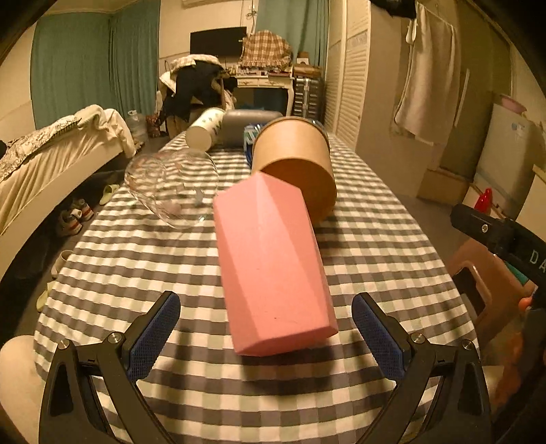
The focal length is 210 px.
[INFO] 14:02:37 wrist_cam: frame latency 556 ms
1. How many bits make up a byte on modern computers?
Eight bits
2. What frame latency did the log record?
556 ms
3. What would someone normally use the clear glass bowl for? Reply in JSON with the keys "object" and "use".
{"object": "clear glass bowl", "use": "holding or serving food"}
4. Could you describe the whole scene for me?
A gripper faces a table with a black and white checked top, where several objects are lying on their sides. Around it is a lived-in room with a bed on the left, green curtains and a cluttered desk at the back, and a towel hanging on the right.
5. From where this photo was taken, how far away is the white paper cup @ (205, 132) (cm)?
Roughly 30.9 cm.
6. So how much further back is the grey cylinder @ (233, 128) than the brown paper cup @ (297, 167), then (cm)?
Roughly 16.9 cm.
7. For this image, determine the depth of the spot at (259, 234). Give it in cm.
Roughly 10.2 cm.
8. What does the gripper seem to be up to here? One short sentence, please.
It seems to be reaching for the pink faceted object on the table.
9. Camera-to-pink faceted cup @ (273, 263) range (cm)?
Roughly 9.3 cm.
